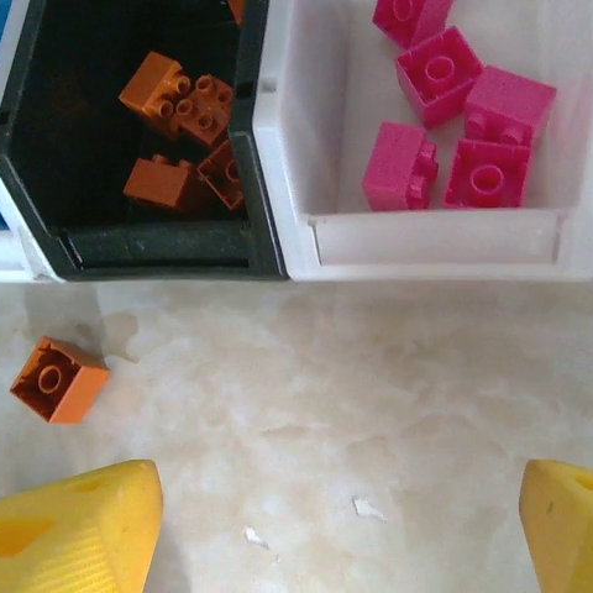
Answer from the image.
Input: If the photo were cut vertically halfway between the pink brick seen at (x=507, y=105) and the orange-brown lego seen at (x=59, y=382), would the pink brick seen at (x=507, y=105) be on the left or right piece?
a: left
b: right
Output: b
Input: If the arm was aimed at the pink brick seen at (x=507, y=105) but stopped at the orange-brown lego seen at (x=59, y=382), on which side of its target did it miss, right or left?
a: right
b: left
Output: b
